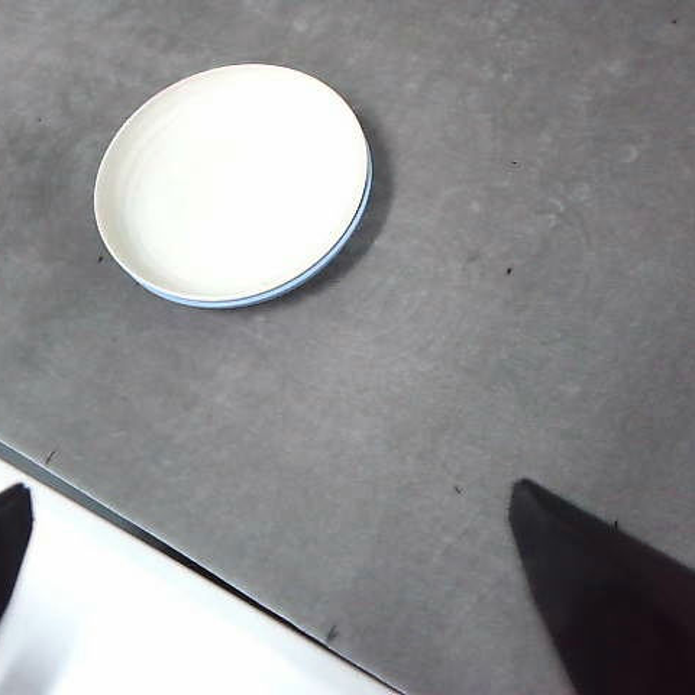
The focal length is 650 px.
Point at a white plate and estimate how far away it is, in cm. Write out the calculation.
Location: (230, 180)
Endpoints: (108, 249), (359, 124)
Apparent size = sqrt((359 - 108)**2 + (249 - 124)**2) = 280 px
Real size ~ 20.1 cm
Depth = focal length * real size / apparent size = 650 * 20.1 / 280 = 46.7 cm
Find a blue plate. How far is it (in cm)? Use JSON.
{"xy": [338, 248], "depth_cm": 44.3}
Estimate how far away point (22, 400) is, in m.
0.472
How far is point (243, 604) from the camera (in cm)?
37.6
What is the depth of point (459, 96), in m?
0.496
